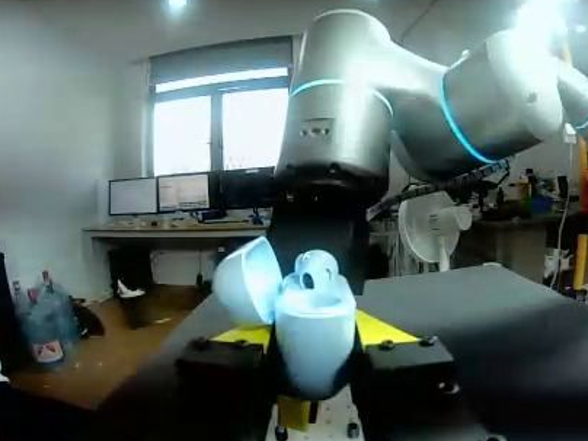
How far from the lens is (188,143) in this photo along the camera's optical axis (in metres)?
2.993

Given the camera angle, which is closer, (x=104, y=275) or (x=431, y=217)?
(x=431, y=217)

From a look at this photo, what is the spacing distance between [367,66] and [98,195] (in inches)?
117.90

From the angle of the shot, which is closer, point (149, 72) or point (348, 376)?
point (348, 376)

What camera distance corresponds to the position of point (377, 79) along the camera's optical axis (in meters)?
0.231

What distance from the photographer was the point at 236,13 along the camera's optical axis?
225.4 cm

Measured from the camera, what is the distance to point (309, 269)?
10.7cm

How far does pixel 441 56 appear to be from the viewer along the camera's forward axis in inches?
95.69

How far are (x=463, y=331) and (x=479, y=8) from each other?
306.6cm

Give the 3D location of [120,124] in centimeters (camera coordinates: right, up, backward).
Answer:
(-187.4, 97.9, -277.4)

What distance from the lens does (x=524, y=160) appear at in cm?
237.4

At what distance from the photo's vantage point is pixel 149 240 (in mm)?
2859

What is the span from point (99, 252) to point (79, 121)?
1227mm

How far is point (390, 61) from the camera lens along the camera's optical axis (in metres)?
0.235

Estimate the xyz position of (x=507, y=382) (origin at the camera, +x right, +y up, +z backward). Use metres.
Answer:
(0.220, -0.178, -0.233)

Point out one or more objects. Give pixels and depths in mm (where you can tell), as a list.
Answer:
- lid (248,283)
- pale blue earbud case (310,336): 90 mm

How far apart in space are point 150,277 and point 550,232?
3362mm
